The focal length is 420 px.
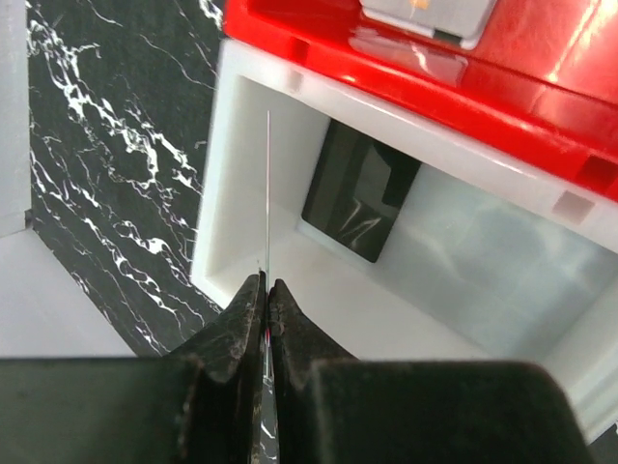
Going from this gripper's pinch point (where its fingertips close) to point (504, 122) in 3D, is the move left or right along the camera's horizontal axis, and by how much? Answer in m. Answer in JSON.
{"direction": "right", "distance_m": 0.064}

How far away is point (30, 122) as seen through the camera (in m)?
0.434

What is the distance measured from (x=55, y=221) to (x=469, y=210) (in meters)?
0.474

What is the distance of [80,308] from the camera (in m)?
0.505

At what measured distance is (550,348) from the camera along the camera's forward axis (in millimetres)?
197

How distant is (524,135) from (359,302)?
0.136m

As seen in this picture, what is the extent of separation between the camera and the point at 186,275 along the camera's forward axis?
1.158ft

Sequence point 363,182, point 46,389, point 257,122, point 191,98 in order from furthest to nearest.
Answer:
point 191,98, point 363,182, point 257,122, point 46,389

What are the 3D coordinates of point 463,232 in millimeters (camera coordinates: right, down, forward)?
(72, 0, 203)

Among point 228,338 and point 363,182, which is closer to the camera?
point 228,338

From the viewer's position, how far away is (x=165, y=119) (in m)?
0.303

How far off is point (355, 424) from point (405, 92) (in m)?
0.106

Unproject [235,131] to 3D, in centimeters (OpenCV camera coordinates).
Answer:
(-3.0, -4.0, 16.5)

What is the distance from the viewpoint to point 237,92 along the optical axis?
0.510ft

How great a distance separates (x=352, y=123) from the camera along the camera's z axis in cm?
13.2

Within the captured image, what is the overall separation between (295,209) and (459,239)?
90 millimetres

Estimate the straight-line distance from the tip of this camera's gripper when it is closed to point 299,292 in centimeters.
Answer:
7.8

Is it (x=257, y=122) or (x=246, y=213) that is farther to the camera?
(x=246, y=213)

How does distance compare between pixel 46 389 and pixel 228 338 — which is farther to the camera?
pixel 228 338

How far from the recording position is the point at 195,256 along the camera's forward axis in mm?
202

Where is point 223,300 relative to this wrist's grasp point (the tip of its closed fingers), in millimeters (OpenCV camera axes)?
(-26, 14, 52)

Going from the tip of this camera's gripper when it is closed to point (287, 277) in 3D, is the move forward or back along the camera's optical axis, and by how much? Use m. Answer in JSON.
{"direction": "forward", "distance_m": 0.084}

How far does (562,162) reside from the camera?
0.341 feet

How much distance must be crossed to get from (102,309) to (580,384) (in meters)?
0.477

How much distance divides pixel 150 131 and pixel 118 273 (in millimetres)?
181

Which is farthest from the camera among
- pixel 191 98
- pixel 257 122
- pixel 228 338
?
pixel 191 98

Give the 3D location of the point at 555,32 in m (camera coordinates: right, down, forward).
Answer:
(0.089, -0.072, 0.158)
